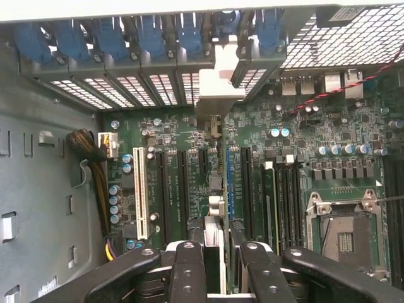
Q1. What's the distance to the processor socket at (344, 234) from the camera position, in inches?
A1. It's 9.6 inches away.

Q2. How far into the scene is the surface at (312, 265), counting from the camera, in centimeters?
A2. Approximately 9.2 centimeters.

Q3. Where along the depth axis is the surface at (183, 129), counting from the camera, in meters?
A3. The camera is 0.246 meters from the surface at (183, 129).

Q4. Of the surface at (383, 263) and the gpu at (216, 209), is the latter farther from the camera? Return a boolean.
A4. False

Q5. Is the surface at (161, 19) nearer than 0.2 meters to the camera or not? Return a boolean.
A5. True

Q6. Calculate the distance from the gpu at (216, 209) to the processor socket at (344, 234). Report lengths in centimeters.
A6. roughly 17.3 centimeters

